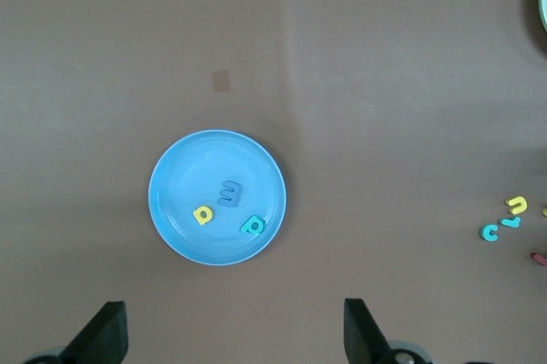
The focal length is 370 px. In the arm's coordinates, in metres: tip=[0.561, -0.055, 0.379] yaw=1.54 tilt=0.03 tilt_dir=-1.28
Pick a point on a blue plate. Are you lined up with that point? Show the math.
Blue plate: pixel (216, 169)
Spot straight below the gripper: (260, 185)
Offset right in the image ≈ -0.065 m
Offset up in the image ≈ 0.026 m
Image right, in the arm's axes = (cos(yaw), sin(yaw)) = (cos(1.54), sin(1.54)) = (0.031, 1.000)
Image up, in the arm's axes = (-sin(yaw), cos(yaw)) = (-1.000, 0.031)
Move = offset right × image right + offset up × image up = -0.065 × (0.031, 1.000) + 0.026 × (-1.000, 0.031) = (-0.028, -0.064) m
Goal = tip + move = (0.561, -0.055) + (-0.028, -0.064) = (0.533, -0.119) m
Distance to move = √((-0.028)² + (-0.064)²) = 0.070 m
Lined up (within 0.02 m)? 0.070 ≥ 0.02, so no
